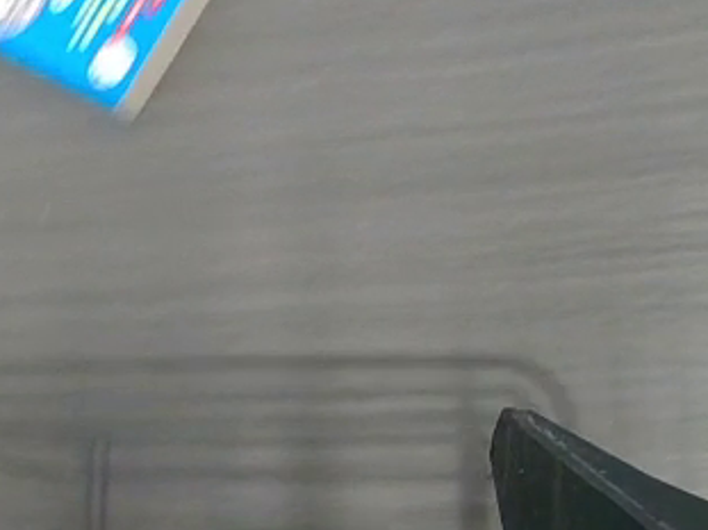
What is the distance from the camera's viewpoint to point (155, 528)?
421mm

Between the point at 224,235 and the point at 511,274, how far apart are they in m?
0.143

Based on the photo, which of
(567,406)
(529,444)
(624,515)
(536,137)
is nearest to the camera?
(624,515)

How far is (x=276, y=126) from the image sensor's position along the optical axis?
1.534 feet

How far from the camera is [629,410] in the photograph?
41.3 cm

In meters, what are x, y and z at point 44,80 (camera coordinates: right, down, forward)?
(-0.174, -0.104, 0.492)

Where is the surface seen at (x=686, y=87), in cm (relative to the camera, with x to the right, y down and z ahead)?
(15.6, -8.4, 44.8)

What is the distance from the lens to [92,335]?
450mm

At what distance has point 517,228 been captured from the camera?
1.442 ft

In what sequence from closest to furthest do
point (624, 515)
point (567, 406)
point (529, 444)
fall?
1. point (624, 515)
2. point (529, 444)
3. point (567, 406)

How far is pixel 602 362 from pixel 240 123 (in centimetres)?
21.5

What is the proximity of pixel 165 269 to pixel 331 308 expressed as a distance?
89 millimetres

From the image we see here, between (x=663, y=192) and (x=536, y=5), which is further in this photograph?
(x=536, y=5)

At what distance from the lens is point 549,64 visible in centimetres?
45.9

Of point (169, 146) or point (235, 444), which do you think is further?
point (169, 146)

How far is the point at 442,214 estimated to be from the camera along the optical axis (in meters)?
0.445

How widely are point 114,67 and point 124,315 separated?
5.13 inches

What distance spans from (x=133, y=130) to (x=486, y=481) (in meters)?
0.257

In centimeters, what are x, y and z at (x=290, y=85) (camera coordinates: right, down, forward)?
(-3.4, -9.4, 47.3)

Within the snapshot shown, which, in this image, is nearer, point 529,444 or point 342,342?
point 529,444

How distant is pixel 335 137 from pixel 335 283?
0.077 meters

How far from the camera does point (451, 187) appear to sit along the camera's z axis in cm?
44.8

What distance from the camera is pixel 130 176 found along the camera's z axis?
1.542 feet
